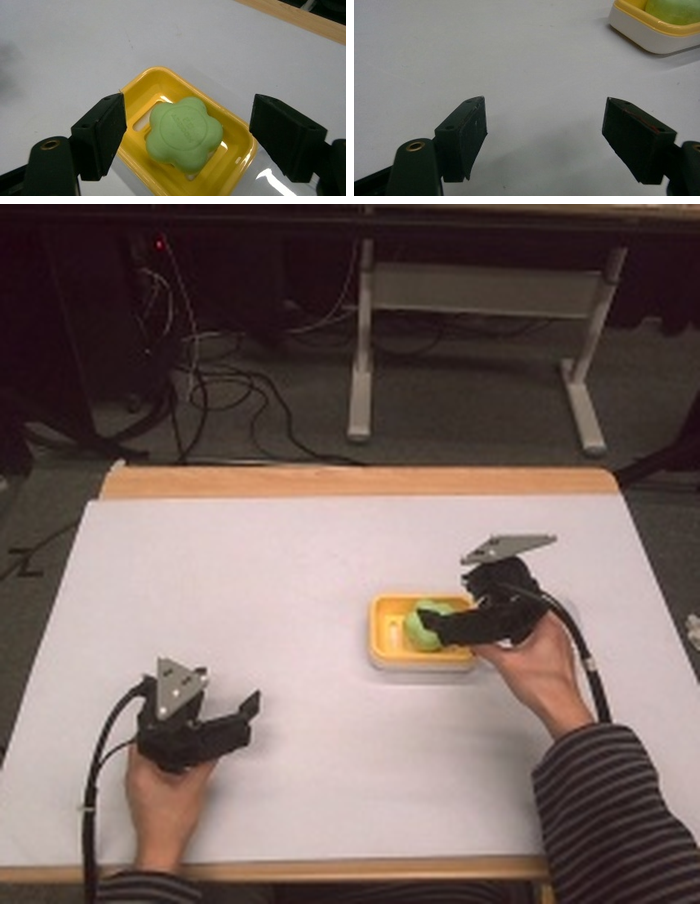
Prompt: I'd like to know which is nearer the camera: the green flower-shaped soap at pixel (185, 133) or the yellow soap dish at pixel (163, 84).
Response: the green flower-shaped soap

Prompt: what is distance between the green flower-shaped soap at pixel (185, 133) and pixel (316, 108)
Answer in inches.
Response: 6.4 inches

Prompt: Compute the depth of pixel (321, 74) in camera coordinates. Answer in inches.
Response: 8.6 inches

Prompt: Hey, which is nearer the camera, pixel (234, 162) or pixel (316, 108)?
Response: pixel (234, 162)

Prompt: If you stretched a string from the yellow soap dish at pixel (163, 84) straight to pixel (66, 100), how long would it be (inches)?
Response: 4.7 inches

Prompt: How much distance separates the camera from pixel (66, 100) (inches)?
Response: 8.3 inches

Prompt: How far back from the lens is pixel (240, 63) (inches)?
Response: 9.1 inches

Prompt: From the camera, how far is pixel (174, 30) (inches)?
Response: 10.5 inches

